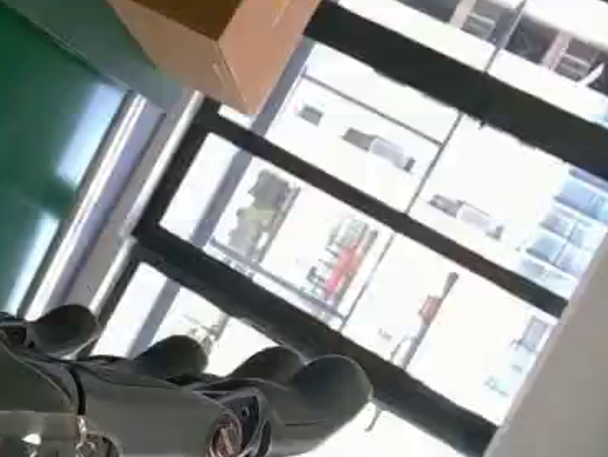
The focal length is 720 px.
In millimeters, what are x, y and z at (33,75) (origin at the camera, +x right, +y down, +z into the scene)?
(-237, -135, 592)

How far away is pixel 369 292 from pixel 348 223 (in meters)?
0.28

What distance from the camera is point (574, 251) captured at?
109.56 inches

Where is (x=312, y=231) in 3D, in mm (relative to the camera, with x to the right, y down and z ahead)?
(21, 9, 2844)

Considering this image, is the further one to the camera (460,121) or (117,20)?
(460,121)

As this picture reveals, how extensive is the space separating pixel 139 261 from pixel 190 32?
241.0 cm

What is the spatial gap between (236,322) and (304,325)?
10.70 inches

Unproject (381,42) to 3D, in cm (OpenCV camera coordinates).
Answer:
(28.9, -71.9, 278.5)

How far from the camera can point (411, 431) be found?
2866 mm

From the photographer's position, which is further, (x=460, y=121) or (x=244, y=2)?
(x=460, y=121)

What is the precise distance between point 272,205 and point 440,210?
0.63 m

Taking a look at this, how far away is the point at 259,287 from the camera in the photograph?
9.356ft

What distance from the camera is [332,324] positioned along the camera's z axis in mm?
2847

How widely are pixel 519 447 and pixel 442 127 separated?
1.14 metres

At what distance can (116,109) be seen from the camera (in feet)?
2.58

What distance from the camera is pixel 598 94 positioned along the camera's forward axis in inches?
110.48

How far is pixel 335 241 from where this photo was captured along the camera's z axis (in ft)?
9.31

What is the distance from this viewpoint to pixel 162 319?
9.575ft

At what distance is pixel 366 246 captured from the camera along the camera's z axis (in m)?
2.83

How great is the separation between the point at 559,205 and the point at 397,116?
658 millimetres
